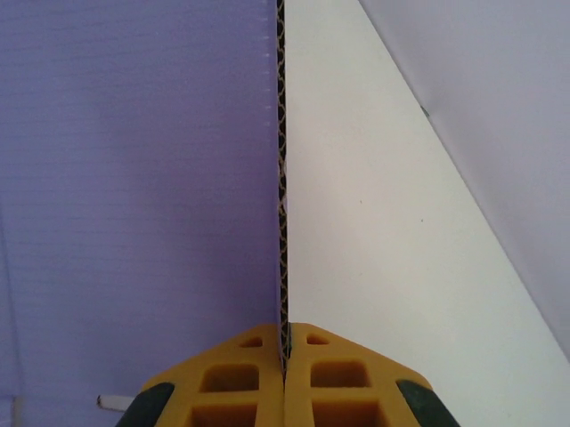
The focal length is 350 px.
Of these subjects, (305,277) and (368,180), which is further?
(368,180)

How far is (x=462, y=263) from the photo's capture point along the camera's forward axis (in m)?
0.351

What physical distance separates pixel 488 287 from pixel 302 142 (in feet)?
0.866

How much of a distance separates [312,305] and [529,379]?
29.7 centimetres

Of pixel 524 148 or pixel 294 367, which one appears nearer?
pixel 294 367

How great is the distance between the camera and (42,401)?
0.123 m

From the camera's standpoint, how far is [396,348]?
261 mm

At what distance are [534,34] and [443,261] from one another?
0.743 ft

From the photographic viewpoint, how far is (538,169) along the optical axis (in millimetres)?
368

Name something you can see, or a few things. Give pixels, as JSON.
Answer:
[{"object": "paper box", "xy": [133, 178]}]

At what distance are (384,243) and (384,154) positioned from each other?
9.0 centimetres

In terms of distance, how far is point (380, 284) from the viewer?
10.68 inches

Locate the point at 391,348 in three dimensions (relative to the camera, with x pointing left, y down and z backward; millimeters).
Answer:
(-78, 101, -258)

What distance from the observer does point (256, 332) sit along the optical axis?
0.280 feet

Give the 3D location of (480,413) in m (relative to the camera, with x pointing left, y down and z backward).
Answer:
(-0.168, 0.173, -0.298)

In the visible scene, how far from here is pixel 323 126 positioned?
0.939 ft

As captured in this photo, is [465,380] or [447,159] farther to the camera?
[447,159]

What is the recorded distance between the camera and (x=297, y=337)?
8.3 cm
